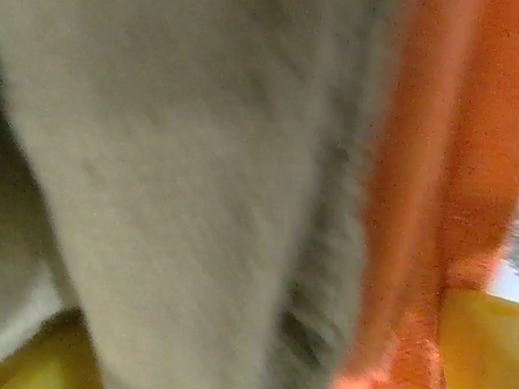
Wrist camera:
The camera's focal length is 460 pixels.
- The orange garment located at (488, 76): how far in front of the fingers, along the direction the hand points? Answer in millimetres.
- 15 mm
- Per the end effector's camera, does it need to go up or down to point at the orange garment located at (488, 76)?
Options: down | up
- up
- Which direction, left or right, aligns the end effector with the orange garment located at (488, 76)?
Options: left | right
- right
